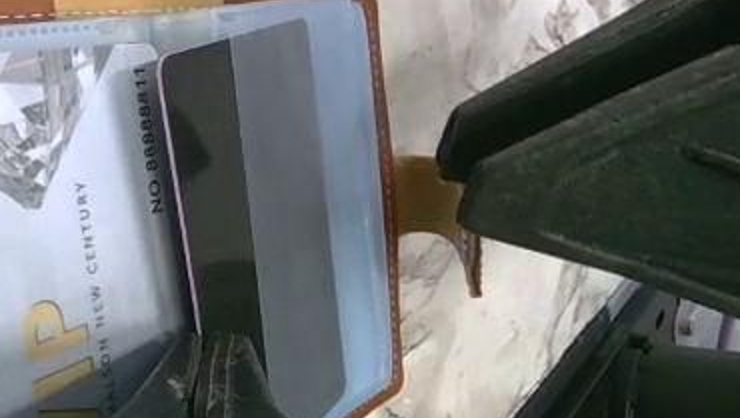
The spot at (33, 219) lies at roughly 12.0cm from the camera.
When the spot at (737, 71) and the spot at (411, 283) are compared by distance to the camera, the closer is the spot at (737, 71).
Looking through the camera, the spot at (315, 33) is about 17.8cm away.
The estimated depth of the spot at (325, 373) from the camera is 18.6cm.
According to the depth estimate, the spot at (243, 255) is 15.9cm from the camera.
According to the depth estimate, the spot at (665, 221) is 15.1cm from the camera.
